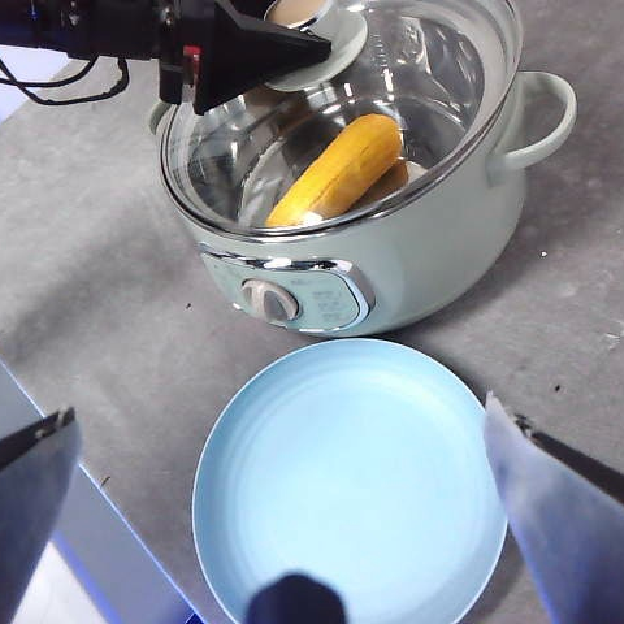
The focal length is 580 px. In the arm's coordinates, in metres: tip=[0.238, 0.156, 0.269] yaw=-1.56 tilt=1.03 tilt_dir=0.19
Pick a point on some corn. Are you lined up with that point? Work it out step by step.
Corn: at (341, 170)
Going straight down, the gripper lands at: (413, 614)
Offset right in the image: about -0.007 m
Offset up in the image: about 0.272 m
Image right, in the arm's axes = (cos(yaw), sin(yaw)) = (cos(-1.56), sin(-1.56)) = (0.011, -1.000)
Image up, in the arm's axes = (-sin(yaw), cos(yaw)) = (1.000, 0.011)
Move = offset right * image right + offset up * image up = -0.007 * (0.011, -1.000) + 0.272 * (1.000, 0.011) = (0.272, 0.010) m
Goal = tip + move = (0.238, 0.156) + (0.272, 0.010) = (0.510, 0.166) m
Distance to move = sqrt(0.272^2 + 0.010^2) = 0.272 m
Lined up (within 0.02 m)? 0.272 >= 0.02, so no
